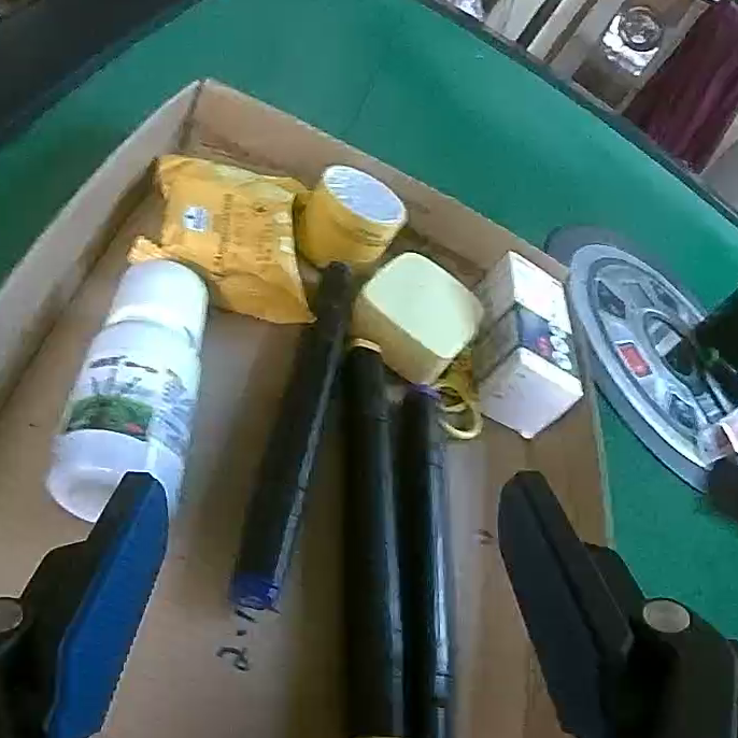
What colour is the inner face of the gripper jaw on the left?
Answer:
Blue
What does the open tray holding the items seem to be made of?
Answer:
Cardboard
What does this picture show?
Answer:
A gripper's two jaws are over an open box holding a white bottle, a yellow packet, black rods and other small items on a green surface.
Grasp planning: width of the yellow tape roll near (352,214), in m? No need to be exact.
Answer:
approximately 0.04 m
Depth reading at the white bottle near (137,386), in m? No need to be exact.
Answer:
approximately 0.16 m
